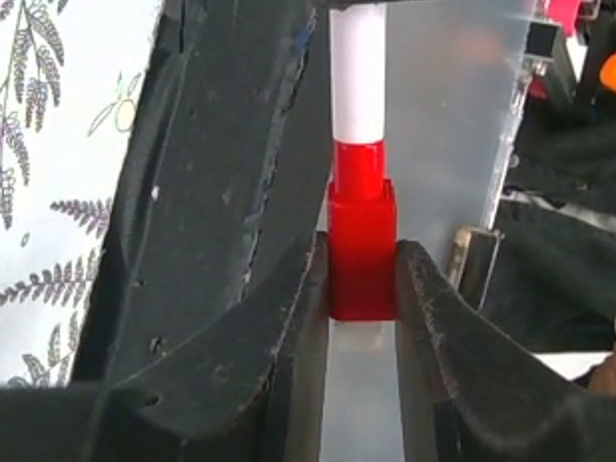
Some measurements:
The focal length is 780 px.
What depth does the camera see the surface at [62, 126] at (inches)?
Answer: 7.2 in
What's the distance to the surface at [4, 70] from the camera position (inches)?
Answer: 6.4 in
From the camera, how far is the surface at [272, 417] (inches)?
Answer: 2.8 in
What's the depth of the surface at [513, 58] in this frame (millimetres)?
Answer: 634 mm
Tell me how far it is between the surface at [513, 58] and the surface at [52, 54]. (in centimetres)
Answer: 52.4 cm
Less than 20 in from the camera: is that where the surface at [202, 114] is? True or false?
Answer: true
